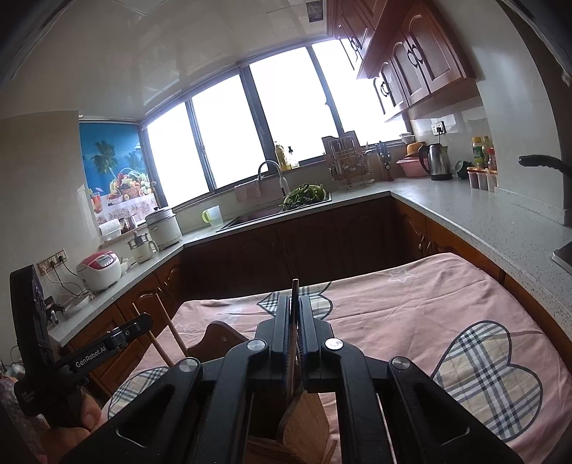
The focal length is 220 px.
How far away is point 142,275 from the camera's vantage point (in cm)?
106.1

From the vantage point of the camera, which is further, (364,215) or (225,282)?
(225,282)

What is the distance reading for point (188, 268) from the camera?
148.2 cm

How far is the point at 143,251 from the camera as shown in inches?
52.16

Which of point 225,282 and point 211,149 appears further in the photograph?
point 211,149

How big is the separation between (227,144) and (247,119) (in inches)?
12.54

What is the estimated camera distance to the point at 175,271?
1.34 metres

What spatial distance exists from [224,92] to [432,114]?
6.113ft

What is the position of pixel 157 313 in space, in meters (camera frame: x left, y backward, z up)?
(0.798, -1.097, -0.408)

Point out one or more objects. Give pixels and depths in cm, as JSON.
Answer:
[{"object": "bamboo holder", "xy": [309, 417], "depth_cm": 14.1}, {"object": "chopsticks", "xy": [176, 334], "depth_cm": 20.6}]

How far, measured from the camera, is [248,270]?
4.767 ft

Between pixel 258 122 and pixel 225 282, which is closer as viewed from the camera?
pixel 225 282

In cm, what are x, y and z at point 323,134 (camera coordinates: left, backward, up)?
(-29.1, -175.5, 97.9)

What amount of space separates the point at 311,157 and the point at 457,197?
4.458 ft

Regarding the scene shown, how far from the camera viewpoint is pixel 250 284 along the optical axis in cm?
149.1

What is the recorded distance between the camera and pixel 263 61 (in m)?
1.56

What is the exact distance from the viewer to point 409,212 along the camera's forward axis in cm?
90.3

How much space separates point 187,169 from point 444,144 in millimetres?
2339
